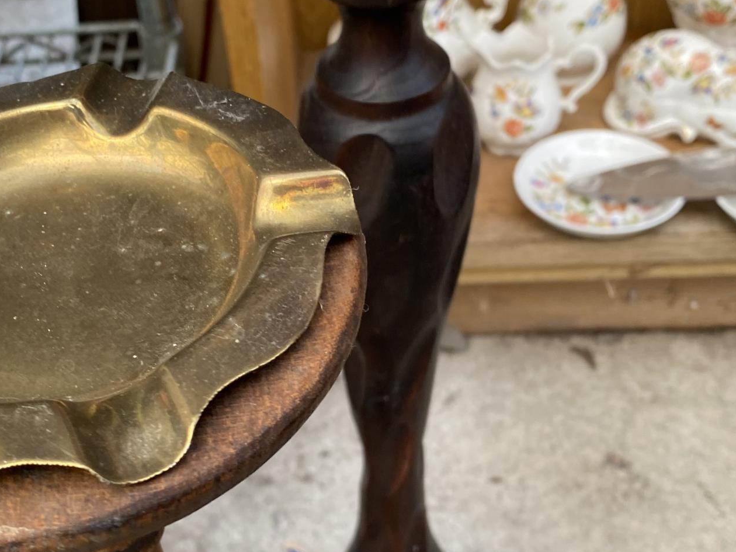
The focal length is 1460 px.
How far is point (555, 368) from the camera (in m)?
1.037
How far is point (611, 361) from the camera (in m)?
1.037
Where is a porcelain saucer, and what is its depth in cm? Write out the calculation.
Pixel: (580, 162)
Edges: (516, 166), (683, 204)
Apparent span = √((683 − 516)² + (204 − 166)²) = 171 px
True span ≈ 11.7 cm
Depth = focal length × true span / apparent span = 1460 × 11.7 / 171 = 99.9 cm
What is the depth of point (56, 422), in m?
0.479
